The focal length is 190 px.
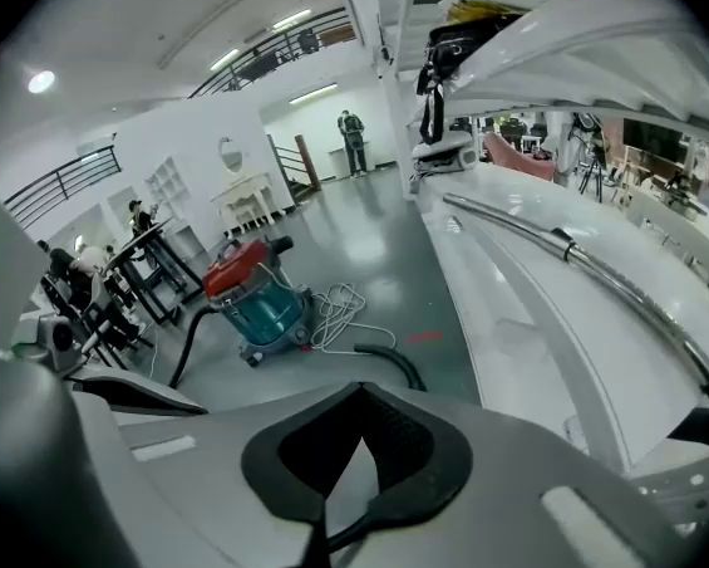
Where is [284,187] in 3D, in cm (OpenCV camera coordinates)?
(-114.8, -155.9, 281.8)

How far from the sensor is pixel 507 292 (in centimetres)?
76.0

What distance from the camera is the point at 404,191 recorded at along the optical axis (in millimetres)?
1724

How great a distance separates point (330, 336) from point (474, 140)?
1485mm

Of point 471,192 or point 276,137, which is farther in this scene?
point 276,137

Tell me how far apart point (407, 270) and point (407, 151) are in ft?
3.94

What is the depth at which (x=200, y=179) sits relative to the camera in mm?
2599

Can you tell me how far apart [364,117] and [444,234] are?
4.61 meters

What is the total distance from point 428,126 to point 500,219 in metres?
0.48

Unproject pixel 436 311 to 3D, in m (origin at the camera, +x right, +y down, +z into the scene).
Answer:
(0.318, 0.105, 0.699)

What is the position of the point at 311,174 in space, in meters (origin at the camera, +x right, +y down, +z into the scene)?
(-0.976, -2.481, 3.917)

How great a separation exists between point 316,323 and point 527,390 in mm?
860

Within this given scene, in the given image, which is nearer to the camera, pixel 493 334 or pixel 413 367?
pixel 413 367

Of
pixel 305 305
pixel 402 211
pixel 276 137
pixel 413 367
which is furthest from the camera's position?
pixel 276 137

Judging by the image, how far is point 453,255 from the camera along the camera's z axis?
1.09 meters

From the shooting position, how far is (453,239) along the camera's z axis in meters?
1.24

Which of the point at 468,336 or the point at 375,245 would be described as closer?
the point at 468,336

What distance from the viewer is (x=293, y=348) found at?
77.5 centimetres

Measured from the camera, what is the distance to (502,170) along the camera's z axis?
33.68 inches

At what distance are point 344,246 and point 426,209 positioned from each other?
0.86 m

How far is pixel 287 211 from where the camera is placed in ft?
9.97

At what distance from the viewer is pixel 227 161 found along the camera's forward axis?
8.195 feet

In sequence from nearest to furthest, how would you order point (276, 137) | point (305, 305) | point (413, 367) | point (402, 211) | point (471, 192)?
point (413, 367) < point (471, 192) < point (305, 305) < point (402, 211) < point (276, 137)
